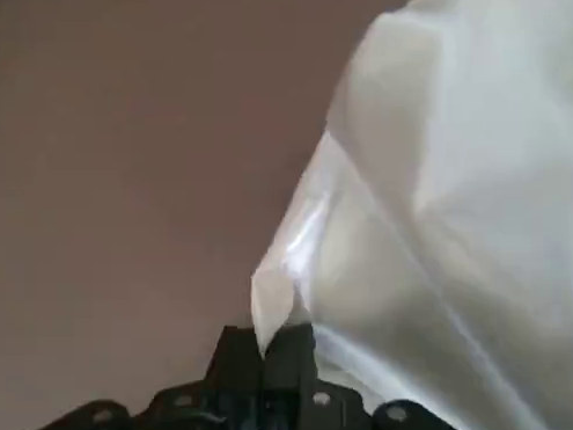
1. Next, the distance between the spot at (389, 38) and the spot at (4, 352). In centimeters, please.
~28.0 centimeters
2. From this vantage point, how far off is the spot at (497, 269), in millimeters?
~137 millimeters
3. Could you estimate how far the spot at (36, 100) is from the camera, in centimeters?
~21.8 centimeters
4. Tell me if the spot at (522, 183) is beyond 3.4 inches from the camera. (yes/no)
yes
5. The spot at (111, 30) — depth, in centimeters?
~18.9 centimeters
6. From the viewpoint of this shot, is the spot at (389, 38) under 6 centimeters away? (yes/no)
no
